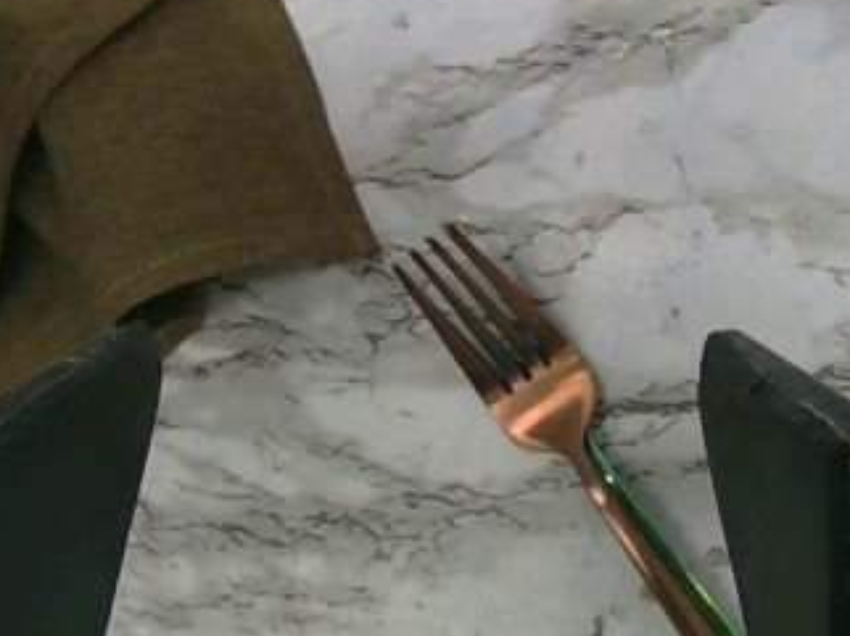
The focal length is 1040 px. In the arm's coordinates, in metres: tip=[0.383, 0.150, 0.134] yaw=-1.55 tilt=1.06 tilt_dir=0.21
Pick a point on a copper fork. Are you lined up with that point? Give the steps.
Copper fork: pixel (521, 365)
Spot straight below the gripper: (592, 368)
Offset right in the picture ≈ -0.018 m
Offset up in the picture ≈ 0.000 m
Picture right, in the arm's axes = (cos(yaw), sin(yaw)) = (cos(-1.55), sin(-1.55)) = (0.021, -1.000)
Picture up, in the arm's axes = (-sin(yaw), cos(yaw)) = (1.000, 0.021)
Move = offset right × picture right + offset up × picture up = -0.018 × (0.021, -1.000) + 0.000 × (1.000, 0.021) = (0.000, 0.018) m
Goal = tip + move = (0.383, 0.150) + (0.000, 0.018) = (0.383, 0.168) m
Distance to move = √(0.000² + 0.018²) = 0.018 m
Lined up (within 0.02 m)? 0.018 < 0.02, so yes
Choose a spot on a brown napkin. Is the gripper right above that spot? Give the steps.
Brown napkin: pixel (46, 114)
Spot straight below the gripper: (592, 368)
Offset right in the picture ≈ -0.138 m
Offset up in the picture ≈ 0.069 m
Picture right, in the arm's axes = (cos(yaw), sin(yaw)) = (cos(-1.55), sin(-1.55)) = (0.021, -1.000)
Picture up, in the arm's axes = (-sin(yaw), cos(yaw)) = (1.000, 0.021)
Move = offset right × picture right + offset up × picture up = -0.138 × (0.021, -1.000) + 0.069 × (1.000, 0.021) = (0.066, 0.139) m
Goal = tip + move = (0.383, 0.150) + (0.066, 0.139) = (0.449, 0.289) m
Distance to move = √(0.066² + 0.139²) = 0.154 m
Lined up (within 0.02 m)? 0.154 ≥ 0.02, so no
